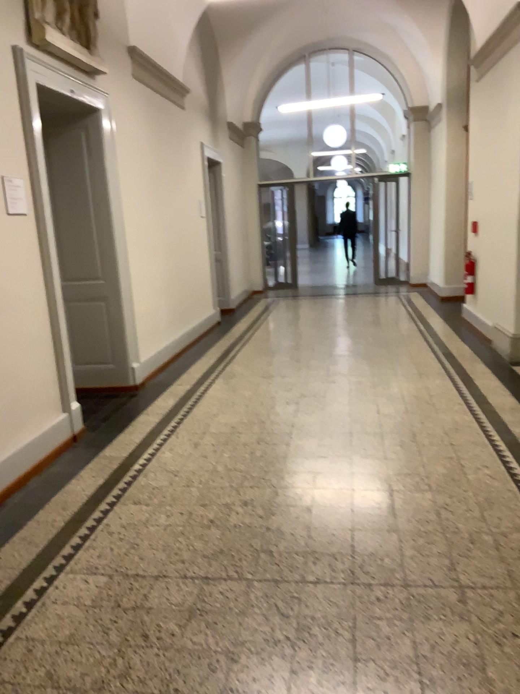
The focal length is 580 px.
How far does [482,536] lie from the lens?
253cm

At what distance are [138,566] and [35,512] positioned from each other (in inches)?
33.0

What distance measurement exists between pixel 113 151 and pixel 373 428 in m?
3.04

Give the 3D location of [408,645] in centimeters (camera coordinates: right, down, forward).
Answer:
(49, 100, 193)

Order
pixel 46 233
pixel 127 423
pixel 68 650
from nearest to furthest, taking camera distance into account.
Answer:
pixel 68 650 → pixel 46 233 → pixel 127 423

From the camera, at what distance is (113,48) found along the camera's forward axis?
466 centimetres

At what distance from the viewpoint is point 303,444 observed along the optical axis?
3.68m

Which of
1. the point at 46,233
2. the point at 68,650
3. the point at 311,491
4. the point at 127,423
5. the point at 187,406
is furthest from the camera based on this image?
the point at 187,406

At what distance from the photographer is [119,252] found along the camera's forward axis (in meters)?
4.92

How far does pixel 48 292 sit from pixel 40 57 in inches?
59.6

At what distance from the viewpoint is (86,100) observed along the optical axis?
4.27 m

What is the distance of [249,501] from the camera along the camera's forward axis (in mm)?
2979

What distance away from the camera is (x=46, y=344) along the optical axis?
367 centimetres

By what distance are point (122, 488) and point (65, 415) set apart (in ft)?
2.86

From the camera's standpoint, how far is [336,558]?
2.44m

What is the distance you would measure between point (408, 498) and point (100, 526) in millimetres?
1524

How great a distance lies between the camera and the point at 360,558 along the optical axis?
7.98 ft

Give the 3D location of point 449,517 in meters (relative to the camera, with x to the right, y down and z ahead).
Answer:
(0.88, 0.80, 2.70)

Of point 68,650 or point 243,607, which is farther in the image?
point 243,607

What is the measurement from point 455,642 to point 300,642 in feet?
1.68

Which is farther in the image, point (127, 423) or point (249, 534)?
point (127, 423)

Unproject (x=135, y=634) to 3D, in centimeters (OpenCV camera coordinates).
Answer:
(-44, 102, 206)
